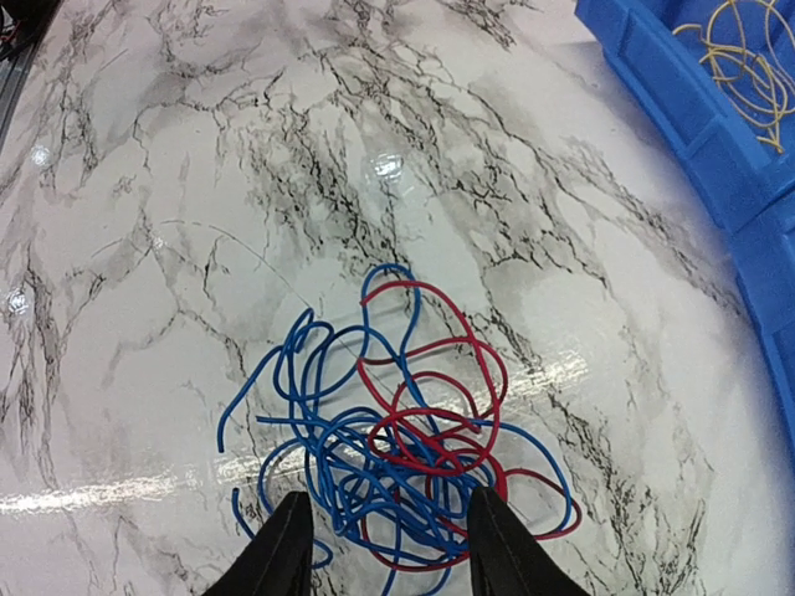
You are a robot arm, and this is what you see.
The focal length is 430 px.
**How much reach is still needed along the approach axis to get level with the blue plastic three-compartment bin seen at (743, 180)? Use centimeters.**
About 6.8cm

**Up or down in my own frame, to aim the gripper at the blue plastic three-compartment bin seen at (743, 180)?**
Up

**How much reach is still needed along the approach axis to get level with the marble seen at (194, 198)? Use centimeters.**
About 13.9cm

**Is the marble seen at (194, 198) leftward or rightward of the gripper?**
Left

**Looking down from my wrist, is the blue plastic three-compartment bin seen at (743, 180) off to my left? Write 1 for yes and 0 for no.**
0

